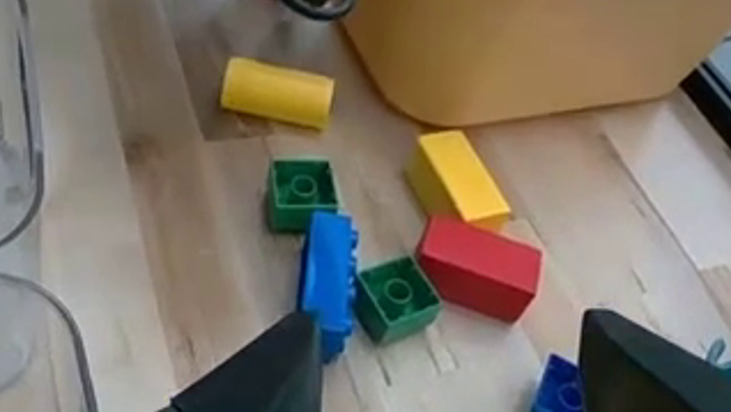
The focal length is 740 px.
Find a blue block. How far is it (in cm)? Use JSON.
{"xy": [557, 410], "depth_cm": 33.5}
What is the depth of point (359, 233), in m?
0.395
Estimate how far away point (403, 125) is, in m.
0.454
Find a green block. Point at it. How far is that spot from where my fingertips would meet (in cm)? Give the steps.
Where the fingertips would meet: at (446, 343), depth ≈ 10.9 cm
Green block: at (398, 304), depth ≈ 34.9 cm
Ahead = object depth - fingertip depth = 34.9 - 10.9 = 24.0 cm
Right of the fingertips ≈ 0.1 cm
Down from the fingertips ≈ 2.3 cm
Total distance = √(ahead² + right² + down²) = √(24.0² + 0.1² + 2.3²) = 24.1 cm
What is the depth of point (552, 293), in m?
0.402
